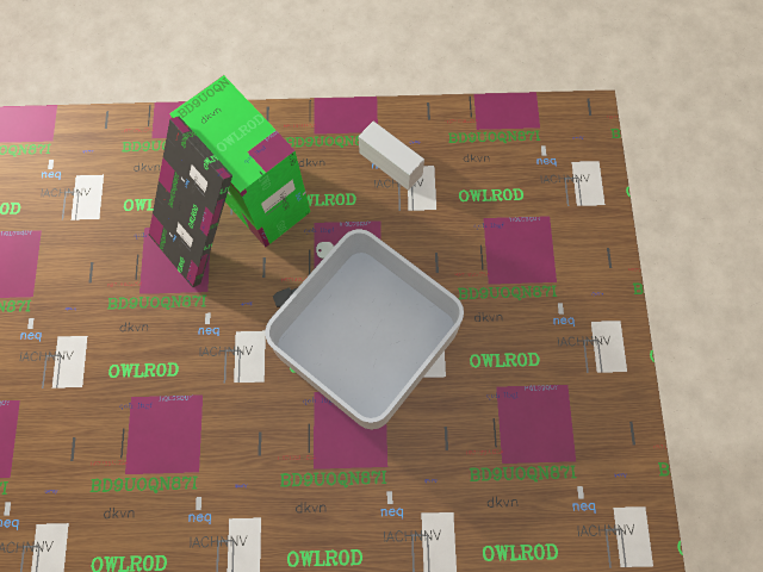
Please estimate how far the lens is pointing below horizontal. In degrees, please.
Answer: 72
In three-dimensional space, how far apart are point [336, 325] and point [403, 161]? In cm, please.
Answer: 21.4
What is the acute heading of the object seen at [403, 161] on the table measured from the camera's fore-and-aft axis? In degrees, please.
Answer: 49
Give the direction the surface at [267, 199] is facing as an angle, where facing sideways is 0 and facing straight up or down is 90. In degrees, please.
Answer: 0
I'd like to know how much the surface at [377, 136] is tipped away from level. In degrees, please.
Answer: 0
